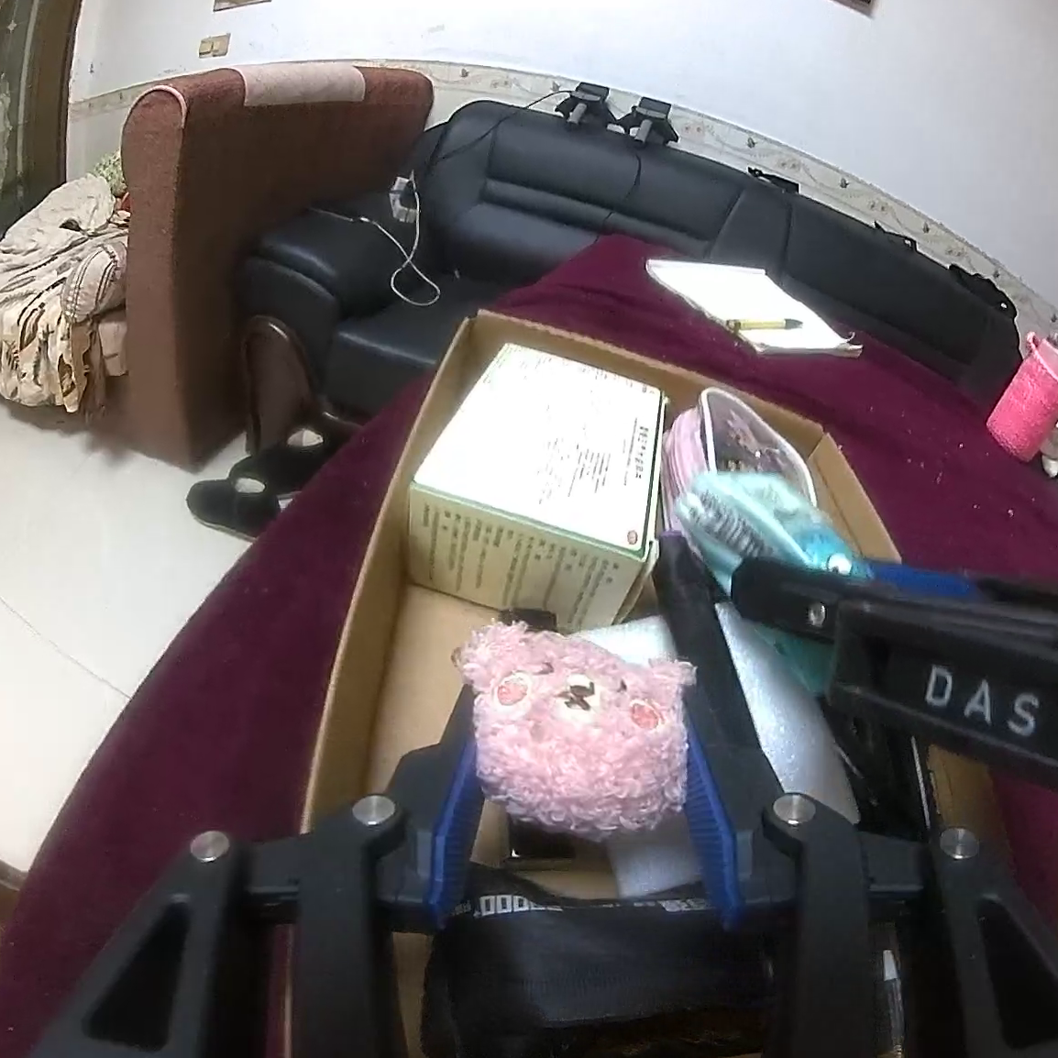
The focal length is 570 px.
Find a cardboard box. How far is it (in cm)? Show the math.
Position in the image: (532, 504)
Opposite edges: (429, 450), (654, 523)
Span in pixels = √((654 − 429)² + (523 − 450)²) = 237 px
Real span ≈ 7.1 cm
Depth = focal length × real span ÷ span in pixels = 570 × 7.1 ÷ 237 = 17.1 cm
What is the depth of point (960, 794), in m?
0.160
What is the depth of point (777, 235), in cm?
123.1
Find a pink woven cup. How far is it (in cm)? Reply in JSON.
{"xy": [1046, 384], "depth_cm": 46.6}
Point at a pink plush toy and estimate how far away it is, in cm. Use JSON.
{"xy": [578, 732], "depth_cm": 10.0}
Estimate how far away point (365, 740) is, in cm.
13.7
